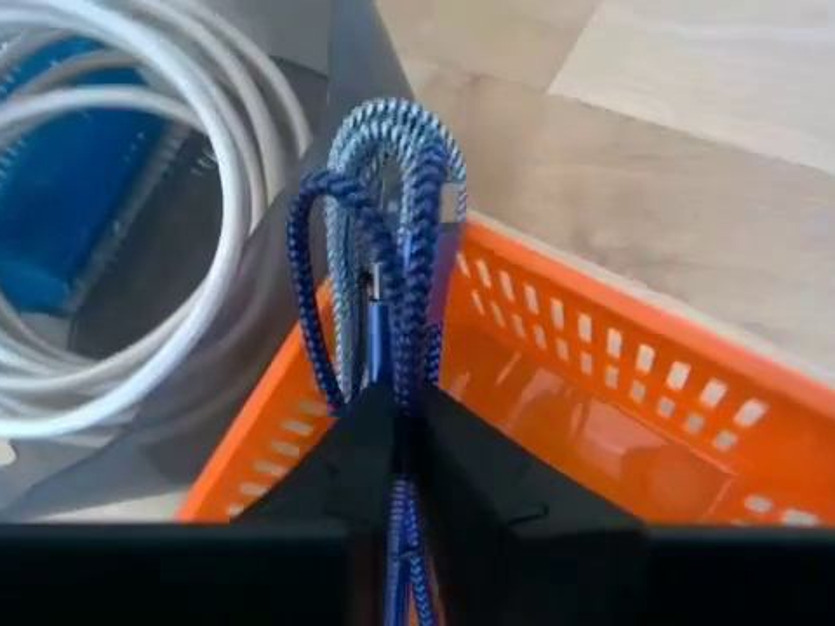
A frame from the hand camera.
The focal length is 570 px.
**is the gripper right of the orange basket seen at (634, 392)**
No.

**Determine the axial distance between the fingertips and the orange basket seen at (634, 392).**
29 mm.

